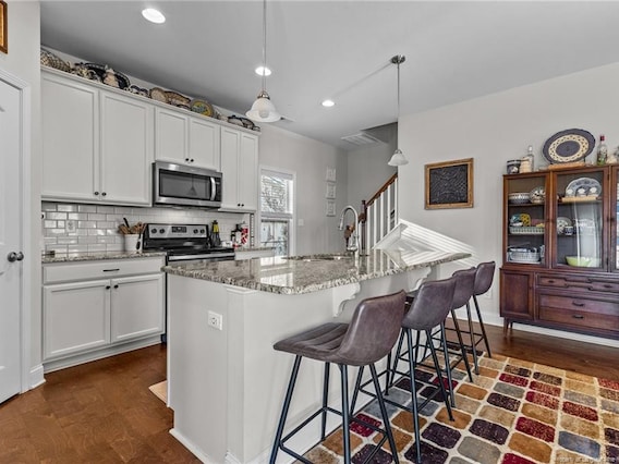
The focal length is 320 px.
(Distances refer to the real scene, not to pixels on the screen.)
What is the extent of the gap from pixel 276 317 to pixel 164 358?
6.09 ft

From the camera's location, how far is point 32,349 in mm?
2365

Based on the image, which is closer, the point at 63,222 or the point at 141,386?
the point at 141,386

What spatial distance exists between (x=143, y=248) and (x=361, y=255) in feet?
7.71

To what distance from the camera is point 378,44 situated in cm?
274

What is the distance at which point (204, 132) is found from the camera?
379 cm

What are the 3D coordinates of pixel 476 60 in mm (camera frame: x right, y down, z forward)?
(1584, -1620, 3001)

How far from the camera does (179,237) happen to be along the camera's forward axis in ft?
12.6

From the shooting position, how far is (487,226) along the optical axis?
3800mm

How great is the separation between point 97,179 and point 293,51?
2098 mm

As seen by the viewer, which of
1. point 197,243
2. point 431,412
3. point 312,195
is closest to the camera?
point 431,412

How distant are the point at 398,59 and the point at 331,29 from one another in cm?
76

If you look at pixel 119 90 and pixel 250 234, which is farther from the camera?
pixel 250 234

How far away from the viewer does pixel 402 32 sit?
258cm

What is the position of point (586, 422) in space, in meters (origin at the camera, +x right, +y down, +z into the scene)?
(1.60, 1.10, 1.81)

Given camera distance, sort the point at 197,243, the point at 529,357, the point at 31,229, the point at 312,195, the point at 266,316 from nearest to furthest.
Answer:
the point at 266,316 < the point at 31,229 < the point at 529,357 < the point at 197,243 < the point at 312,195

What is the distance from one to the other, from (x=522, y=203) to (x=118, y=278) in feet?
13.3

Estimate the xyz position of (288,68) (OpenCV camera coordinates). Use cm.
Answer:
(-20, -161, 320)

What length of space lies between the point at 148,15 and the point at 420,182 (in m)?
3.47

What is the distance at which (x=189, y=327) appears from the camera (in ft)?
5.60

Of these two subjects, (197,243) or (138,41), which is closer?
(138,41)

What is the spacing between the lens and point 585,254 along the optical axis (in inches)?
122

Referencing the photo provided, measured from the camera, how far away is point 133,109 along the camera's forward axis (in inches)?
126
